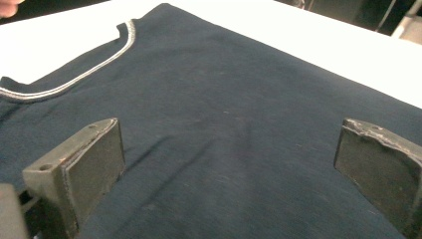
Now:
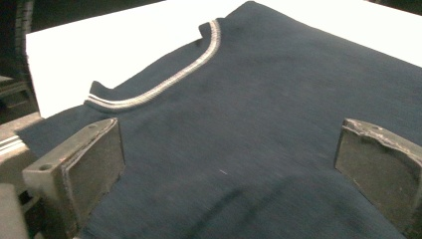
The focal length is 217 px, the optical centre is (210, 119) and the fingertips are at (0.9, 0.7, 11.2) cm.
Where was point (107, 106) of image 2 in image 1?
[19, 98]
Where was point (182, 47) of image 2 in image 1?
[101, 46]
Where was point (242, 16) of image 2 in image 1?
[155, 17]
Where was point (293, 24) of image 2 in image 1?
[198, 22]
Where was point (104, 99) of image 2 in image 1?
[16, 92]
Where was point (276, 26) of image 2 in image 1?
[184, 24]
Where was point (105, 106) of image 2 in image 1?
[17, 97]
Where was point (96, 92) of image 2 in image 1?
[7, 86]
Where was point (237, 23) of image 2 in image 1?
[150, 23]
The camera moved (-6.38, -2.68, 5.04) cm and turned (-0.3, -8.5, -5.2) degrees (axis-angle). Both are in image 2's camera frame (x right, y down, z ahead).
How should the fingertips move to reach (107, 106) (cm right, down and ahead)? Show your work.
Same point in image 1: (19, 98)
Lens distortion: small
Corrected for the turn = (19, 98) rotated by (0.3, 8.5, 5.2) degrees = (72, 85)
Parallax in x = 72 - 107 = -35 px
Pixels from centre = 72 - 210 = -138 px
Depth = (focal length × move right - pixels from centre × move ahead) / parallax = (217 × (-6.38) - (-138) × 5.04) / (-35) = (-1384.46 - (-695.52)) / (-35) = -688.94 / (-35) = 19.7 cm
Right of the camera = (x - centre x) × depth / focal length = (107 - 210) × 19.7 / 217 = -9.4 cm
Down from the camera = (y - centre y) × depth / focal length = (106 - 119) × 19.7 / 217 = -1.2 cm
Offset = (right, down, depth) - fingertips = (-9.4, -1.2, 19.7) - (0.9, 0.7, 11.2) = (-10.3, -1.9, 8.5) cm
Is that point where the fingertips would close? no
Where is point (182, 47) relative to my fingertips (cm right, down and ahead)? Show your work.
Same point in image 1: (101, 46)
Lens distortion: small
Corrected for the turn = (101, 46) rotated by (0.3, 8.5, 5.2) degrees = (145, 41)
Parallax in x = 145 - 182 = -37 px
Pixels from centre = 145 - 210 = -65 px
Depth = (focal length × move right - pixels from centre × move ahead) / parallax = (217 × (-6.38) - (-65) × 5.04) / (-37) = (-1384.46 - (-327.6)) / (-37) = -1056.86 / (-37) = 28.6 cm
Right of the camera = (x - centre x) × depth / focal length = (182 - 210) × 28.6 / 217 = -3.7 cm
Down from the camera = (y - centre y) × depth / focal length = (47 - 119) × 28.6 / 217 = -9.5 cm
Offset = (right, down, depth) - fingertips = (-3.7, -9.5, 28.6) - (0.9, 0.7, 11.2) = (-4.6, -10.2, 17.4) cm
Is that point where the fingertips would close? no
